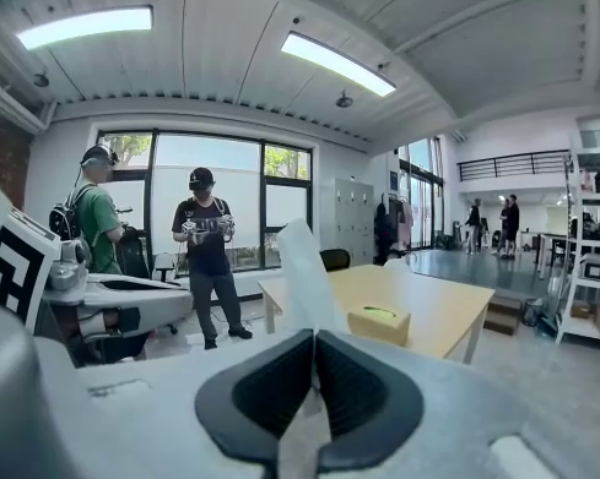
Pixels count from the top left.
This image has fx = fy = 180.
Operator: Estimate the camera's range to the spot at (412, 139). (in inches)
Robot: 97.4
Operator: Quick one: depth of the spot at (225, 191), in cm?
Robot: 267.0
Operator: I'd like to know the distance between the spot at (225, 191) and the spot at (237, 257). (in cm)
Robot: 102.4
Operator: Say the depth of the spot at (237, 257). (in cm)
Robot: 283.4
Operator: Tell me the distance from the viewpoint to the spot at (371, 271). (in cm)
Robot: 133.5
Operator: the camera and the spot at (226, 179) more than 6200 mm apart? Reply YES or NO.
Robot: NO
